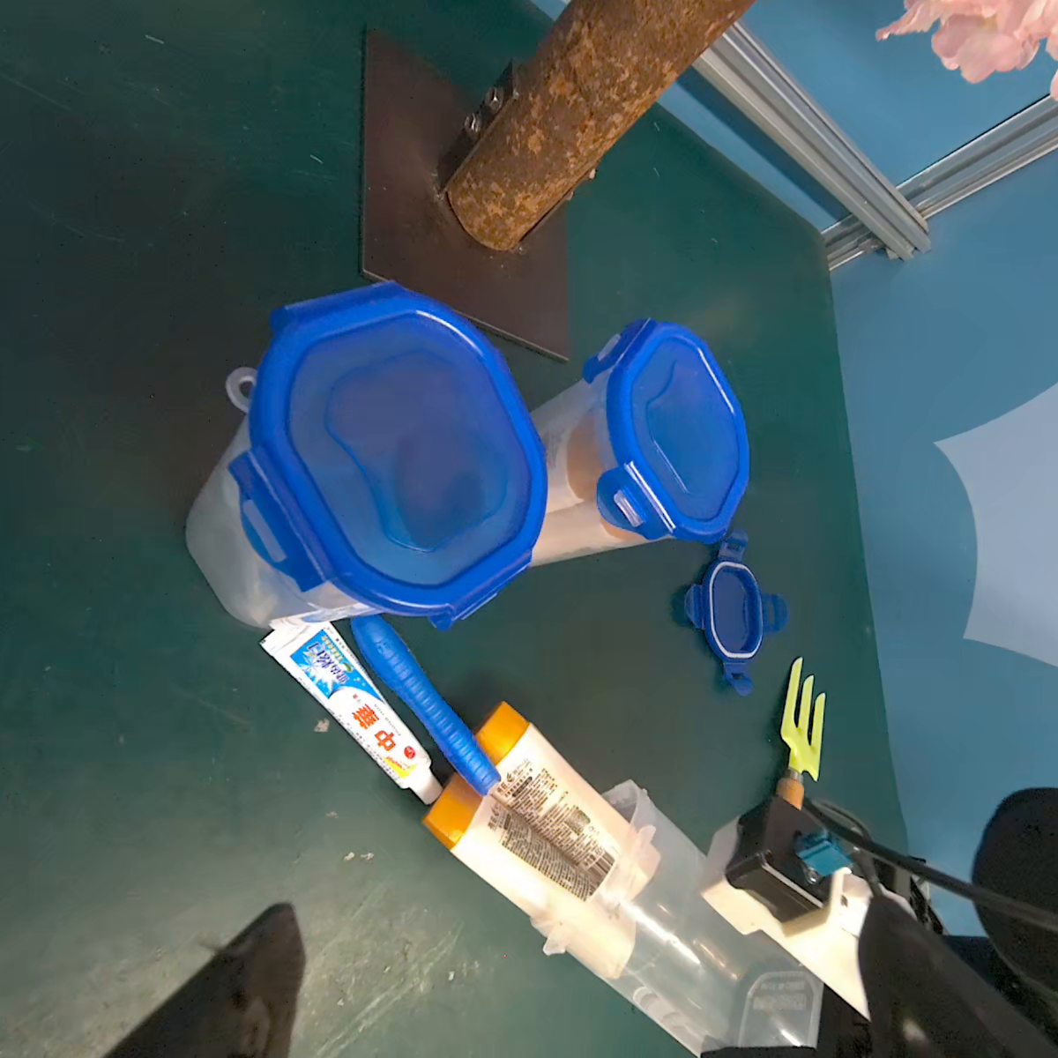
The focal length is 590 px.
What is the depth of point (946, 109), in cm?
56.2
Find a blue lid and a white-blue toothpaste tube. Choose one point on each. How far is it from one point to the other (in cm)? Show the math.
Blue lid: pixel (390, 475), depth ~ 16.1 cm
White-blue toothpaste tube: pixel (307, 648), depth ~ 27.1 cm
Difference across the image ~ 9.2 cm
Depth difference = 27.1 - 16.1 = 11.0 cm
Distance = sqrt(difference across the image**2 + depth difference**2) = sqrt(9.2**2 + 11.0**2) = 14.3 cm
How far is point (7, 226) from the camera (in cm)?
22.0
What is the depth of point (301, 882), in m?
0.262
